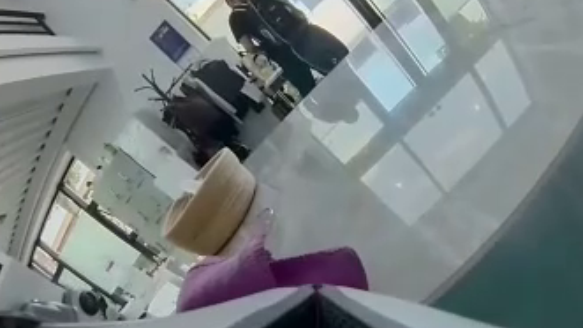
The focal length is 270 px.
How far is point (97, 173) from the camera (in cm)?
272.2
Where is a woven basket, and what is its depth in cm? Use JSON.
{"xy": [208, 217], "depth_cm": 40.3}
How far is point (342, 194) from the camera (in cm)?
28.1
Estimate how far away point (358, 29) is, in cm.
336.3
